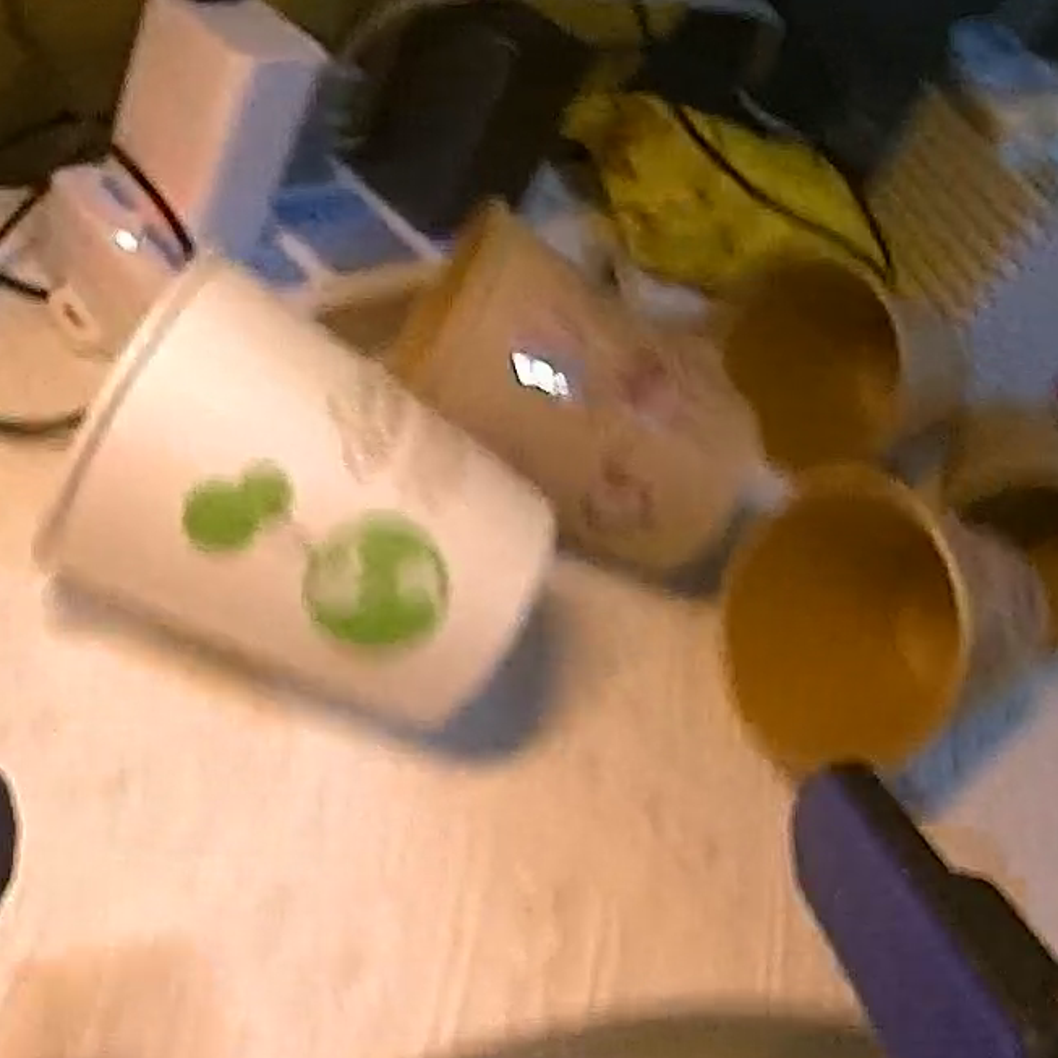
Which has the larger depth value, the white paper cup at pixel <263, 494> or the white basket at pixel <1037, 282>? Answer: white basket
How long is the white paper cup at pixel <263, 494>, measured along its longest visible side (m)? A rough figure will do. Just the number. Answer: 0.08
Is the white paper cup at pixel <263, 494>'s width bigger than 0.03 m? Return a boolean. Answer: true
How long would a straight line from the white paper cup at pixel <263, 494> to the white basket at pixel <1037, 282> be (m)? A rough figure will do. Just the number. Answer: 0.34
